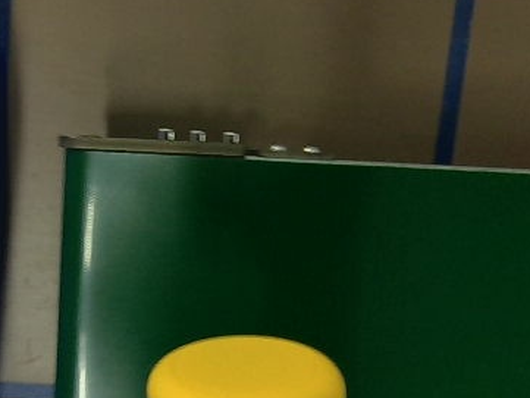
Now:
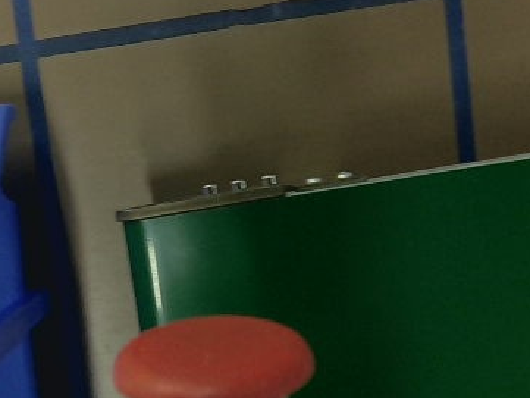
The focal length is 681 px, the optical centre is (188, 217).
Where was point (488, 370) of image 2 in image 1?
[414, 383]
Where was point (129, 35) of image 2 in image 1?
out of view
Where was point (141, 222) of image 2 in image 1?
[85, 153]
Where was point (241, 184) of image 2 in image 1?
[200, 135]
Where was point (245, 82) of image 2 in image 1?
[231, 31]
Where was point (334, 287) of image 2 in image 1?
[275, 264]
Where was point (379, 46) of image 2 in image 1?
[379, 24]
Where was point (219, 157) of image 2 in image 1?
[186, 105]
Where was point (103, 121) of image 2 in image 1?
[70, 38]
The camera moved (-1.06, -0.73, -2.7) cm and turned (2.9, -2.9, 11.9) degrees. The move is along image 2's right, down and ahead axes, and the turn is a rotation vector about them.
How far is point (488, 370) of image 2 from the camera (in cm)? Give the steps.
Match in image 1: (414, 383)
Lens distortion: small
With the camera's turn undone = (414, 383) rotated by (-2.9, 2.9, -11.9) degrees = (490, 368)
Parallax in x = 490 - 488 = 2 px, too small to triangulate
Depth by eye ~ 32.7 cm
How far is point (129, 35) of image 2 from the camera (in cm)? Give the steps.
Match in image 1: out of view, so can't triangulate
Depth by eye ~ 38.5 cm
